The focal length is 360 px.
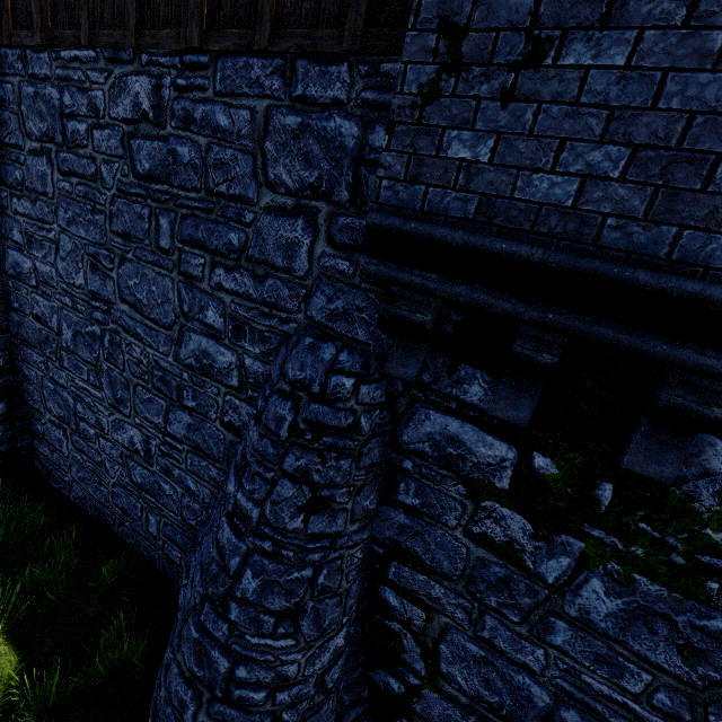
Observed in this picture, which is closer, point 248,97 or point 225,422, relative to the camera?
point 248,97

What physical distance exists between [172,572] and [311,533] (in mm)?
4627

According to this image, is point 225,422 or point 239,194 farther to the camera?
point 225,422

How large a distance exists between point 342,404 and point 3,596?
616 cm

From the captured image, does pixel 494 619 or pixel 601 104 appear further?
pixel 494 619

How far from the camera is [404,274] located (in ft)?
9.64

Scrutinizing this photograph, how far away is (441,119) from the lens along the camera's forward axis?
254cm

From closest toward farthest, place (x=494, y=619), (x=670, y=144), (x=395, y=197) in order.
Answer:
(x=670, y=144)
(x=395, y=197)
(x=494, y=619)

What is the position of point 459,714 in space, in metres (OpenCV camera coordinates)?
(1.13, 4.04, 4.12)

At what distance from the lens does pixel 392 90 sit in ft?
10.2

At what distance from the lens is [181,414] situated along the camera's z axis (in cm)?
539

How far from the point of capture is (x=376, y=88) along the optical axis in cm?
317

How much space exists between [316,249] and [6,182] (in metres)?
6.63

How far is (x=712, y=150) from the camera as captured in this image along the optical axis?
1956 millimetres

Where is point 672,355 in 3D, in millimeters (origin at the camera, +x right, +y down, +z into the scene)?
(1941, -32, 2246)

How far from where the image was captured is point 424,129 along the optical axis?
2609 millimetres

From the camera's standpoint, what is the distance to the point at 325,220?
144 inches

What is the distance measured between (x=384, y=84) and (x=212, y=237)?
2.54 meters

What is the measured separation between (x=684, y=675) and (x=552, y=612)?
3.24 feet

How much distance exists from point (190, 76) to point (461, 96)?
337cm

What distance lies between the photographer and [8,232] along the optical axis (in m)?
6.67

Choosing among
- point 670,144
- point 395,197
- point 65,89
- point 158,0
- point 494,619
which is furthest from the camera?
point 65,89

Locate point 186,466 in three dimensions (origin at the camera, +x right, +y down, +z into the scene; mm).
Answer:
(-2697, 1632, 5586)
